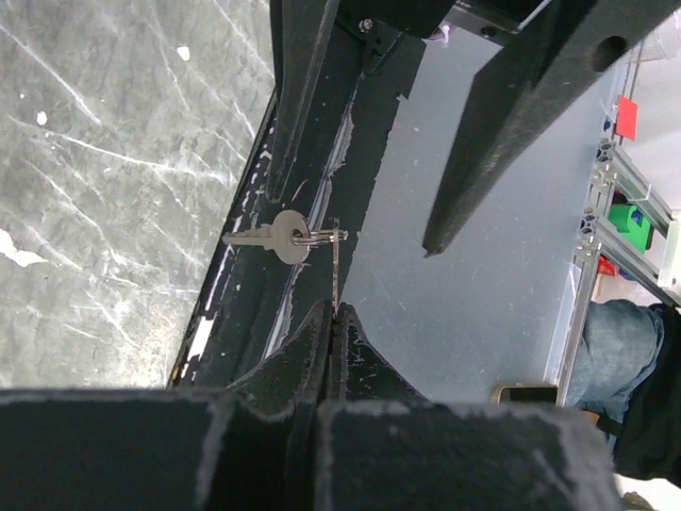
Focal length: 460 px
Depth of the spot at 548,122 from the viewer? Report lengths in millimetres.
129 millimetres
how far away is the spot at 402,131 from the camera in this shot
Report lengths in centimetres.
46.0 centimetres
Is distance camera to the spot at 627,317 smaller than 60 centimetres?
no
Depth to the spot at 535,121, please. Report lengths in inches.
5.1 inches
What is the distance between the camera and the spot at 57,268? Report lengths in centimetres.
30.2 centimetres
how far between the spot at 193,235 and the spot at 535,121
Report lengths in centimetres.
27.8 centimetres
